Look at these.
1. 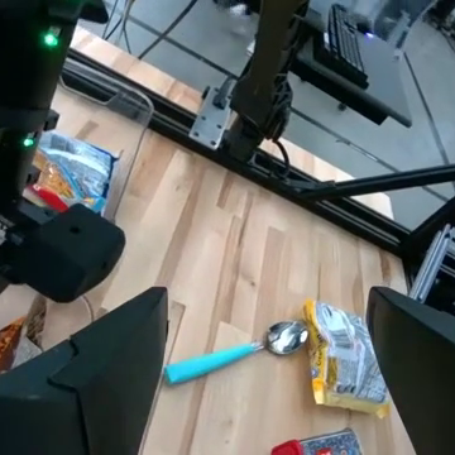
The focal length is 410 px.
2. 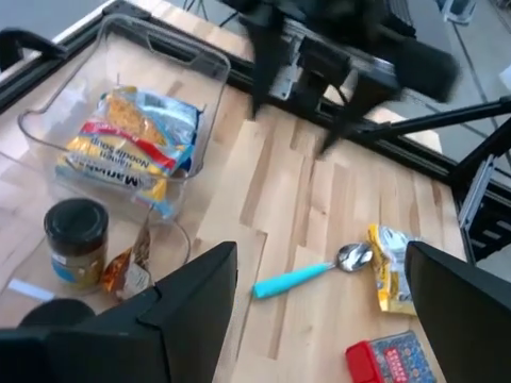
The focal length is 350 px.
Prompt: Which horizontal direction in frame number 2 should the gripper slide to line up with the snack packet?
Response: right

